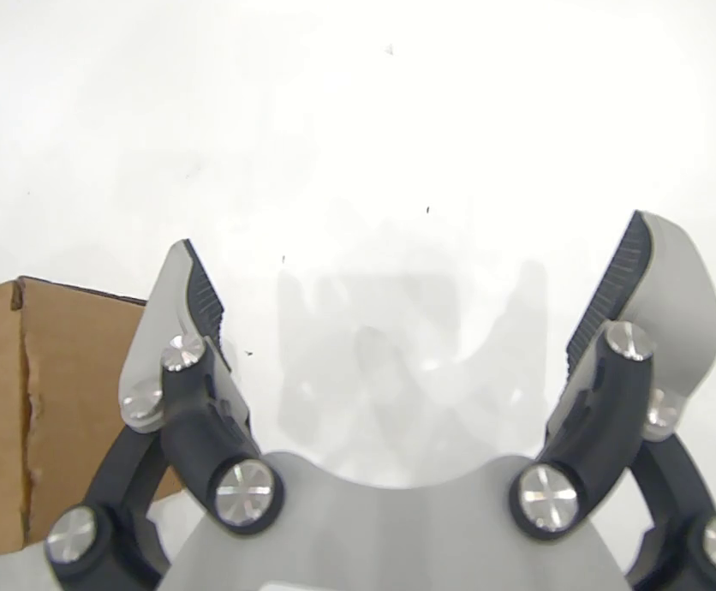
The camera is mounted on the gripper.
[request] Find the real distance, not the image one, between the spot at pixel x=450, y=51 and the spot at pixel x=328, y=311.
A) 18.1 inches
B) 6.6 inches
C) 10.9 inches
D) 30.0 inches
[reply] B)
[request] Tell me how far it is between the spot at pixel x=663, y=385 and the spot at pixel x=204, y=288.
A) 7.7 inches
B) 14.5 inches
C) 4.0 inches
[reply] C)
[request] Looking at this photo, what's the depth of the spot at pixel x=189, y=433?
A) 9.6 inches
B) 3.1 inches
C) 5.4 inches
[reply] B)
